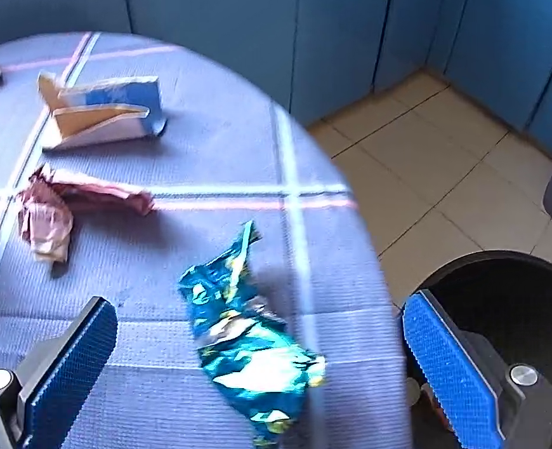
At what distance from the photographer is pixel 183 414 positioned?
0.453ft

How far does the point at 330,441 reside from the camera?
134 mm

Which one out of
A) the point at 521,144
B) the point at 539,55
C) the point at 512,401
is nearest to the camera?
the point at 512,401

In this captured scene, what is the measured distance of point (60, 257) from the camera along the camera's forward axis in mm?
169

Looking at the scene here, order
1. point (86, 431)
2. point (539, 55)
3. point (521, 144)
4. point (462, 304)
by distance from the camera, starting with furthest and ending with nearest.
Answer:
point (521, 144)
point (539, 55)
point (462, 304)
point (86, 431)

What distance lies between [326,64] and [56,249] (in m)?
0.925

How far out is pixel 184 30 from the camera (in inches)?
24.29

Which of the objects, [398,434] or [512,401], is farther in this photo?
[398,434]

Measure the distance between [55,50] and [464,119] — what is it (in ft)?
4.197

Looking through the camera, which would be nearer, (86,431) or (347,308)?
(86,431)

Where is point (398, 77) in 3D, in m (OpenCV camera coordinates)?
(0.434, -0.504, 1.244)

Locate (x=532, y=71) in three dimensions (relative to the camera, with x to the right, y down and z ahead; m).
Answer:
(0.836, -0.468, 0.989)

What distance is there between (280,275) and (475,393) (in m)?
0.113

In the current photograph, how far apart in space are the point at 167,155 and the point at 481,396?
0.197m

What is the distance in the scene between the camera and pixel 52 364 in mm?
75

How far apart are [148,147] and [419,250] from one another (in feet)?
2.657

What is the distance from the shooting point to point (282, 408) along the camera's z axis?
0.389 ft

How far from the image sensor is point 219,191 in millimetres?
203

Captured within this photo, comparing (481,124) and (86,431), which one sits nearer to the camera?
(86,431)

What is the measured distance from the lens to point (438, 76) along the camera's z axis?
132.5cm

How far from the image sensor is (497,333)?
0.331 meters

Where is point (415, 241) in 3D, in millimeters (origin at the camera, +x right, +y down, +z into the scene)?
(342, 45, 917)

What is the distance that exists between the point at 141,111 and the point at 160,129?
2.2 centimetres
